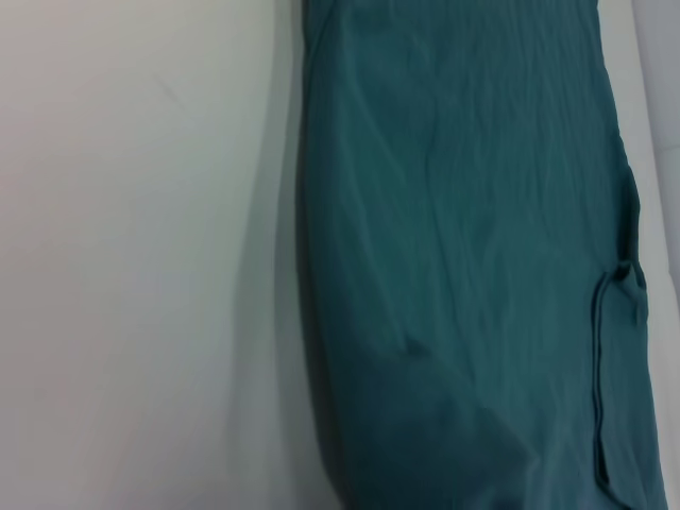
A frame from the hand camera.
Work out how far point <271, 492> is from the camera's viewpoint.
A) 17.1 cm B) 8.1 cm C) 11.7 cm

A

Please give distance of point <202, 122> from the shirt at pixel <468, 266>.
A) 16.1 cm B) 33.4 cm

A

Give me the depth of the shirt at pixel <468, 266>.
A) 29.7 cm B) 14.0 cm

A

